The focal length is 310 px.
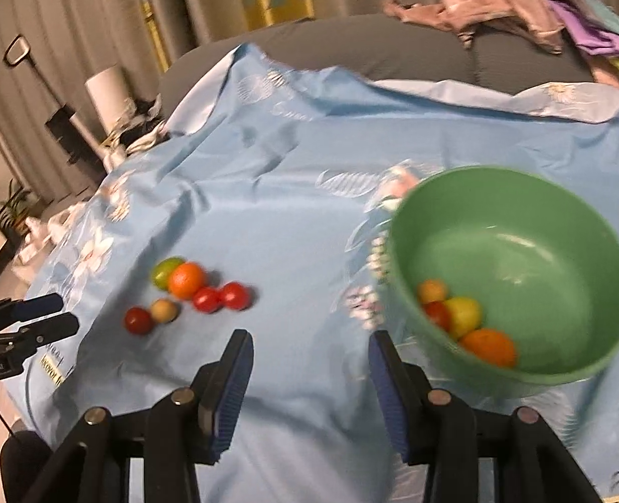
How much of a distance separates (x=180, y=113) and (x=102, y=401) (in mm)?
670

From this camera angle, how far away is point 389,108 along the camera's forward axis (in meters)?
0.54

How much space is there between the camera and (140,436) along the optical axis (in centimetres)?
6.1

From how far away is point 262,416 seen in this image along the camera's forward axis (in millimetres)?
175

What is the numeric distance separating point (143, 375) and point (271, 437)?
0.13 m

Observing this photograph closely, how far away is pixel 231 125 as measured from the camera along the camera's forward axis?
0.57 metres

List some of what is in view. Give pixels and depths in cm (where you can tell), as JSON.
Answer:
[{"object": "yellow fruit", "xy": [463, 314], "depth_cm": 19.9}, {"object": "red tomato", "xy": [438, 314]}, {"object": "small orange fruit", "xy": [433, 290], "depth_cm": 21.6}, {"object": "green bowl", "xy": [564, 374]}]

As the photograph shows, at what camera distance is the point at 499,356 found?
6.38 inches

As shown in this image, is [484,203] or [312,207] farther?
[312,207]

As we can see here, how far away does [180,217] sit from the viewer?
0.39 meters

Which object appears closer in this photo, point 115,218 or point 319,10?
point 115,218

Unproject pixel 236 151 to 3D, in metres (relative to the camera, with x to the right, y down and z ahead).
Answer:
(-0.132, -0.181, 0.524)

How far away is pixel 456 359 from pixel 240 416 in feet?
0.45

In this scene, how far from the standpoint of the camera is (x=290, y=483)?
0.14 m

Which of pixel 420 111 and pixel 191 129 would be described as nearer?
pixel 420 111

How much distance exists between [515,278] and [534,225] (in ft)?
0.19

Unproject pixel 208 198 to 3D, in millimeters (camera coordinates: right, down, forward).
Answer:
(-144, -76, 418)

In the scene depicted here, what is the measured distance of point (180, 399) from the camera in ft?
0.24
